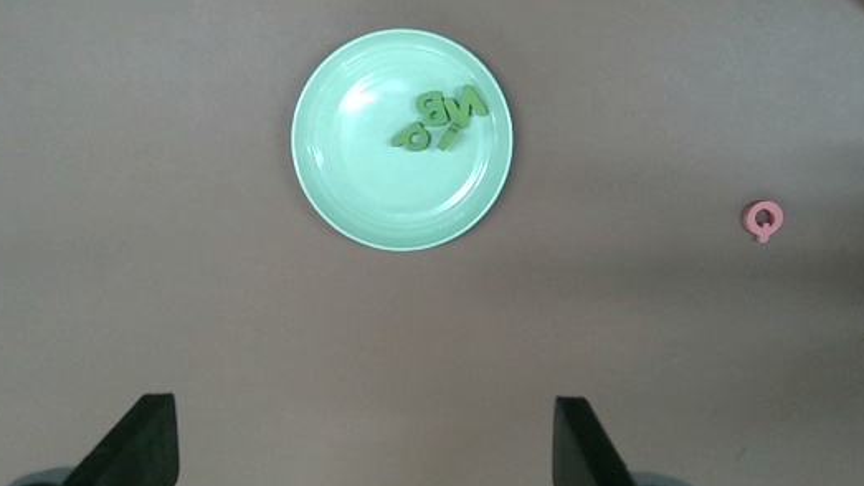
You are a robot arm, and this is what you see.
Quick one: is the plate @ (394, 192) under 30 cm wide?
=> Yes.
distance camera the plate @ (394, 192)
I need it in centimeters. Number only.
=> 60.4
